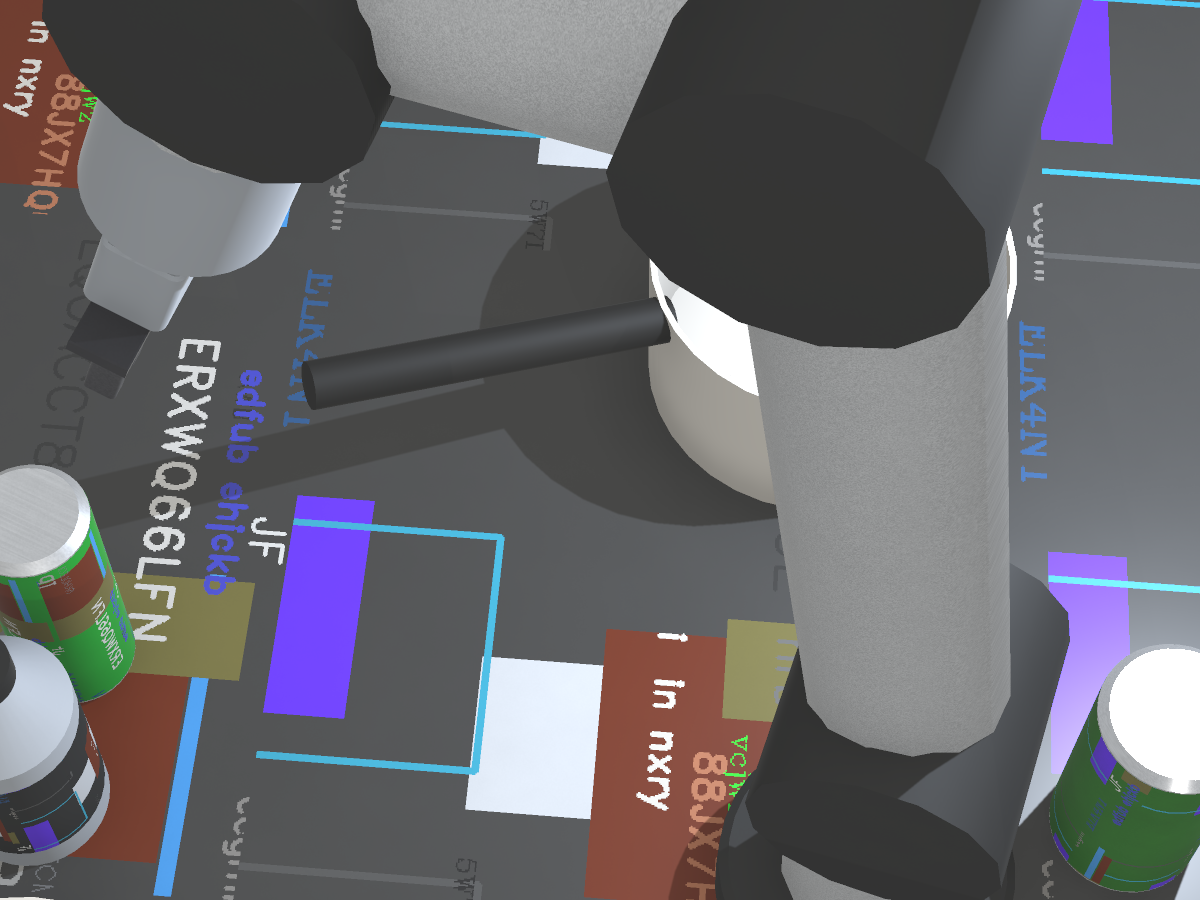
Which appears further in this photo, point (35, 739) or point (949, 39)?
point (35, 739)

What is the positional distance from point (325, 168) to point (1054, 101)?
70.4 cm

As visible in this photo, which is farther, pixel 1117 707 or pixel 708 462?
pixel 708 462

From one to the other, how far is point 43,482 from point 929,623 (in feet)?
1.36

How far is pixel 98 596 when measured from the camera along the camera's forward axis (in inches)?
41.54

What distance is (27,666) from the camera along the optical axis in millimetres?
1004

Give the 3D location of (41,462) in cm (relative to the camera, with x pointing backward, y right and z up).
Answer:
(-118.4, -26.9, -0.6)

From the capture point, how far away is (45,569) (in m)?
1.01

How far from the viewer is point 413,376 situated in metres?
1.08

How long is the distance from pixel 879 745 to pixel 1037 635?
8.4 centimetres

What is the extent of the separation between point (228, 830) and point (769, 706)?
0.821ft

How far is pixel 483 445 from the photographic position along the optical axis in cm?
119.2

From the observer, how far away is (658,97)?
22.80 inches

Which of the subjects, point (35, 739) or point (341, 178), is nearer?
point (35, 739)

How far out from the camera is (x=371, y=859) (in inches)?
42.73

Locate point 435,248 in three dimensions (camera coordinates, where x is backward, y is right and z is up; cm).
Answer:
(-125.0, -8.4, 10.2)

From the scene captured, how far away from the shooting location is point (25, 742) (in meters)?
1.00
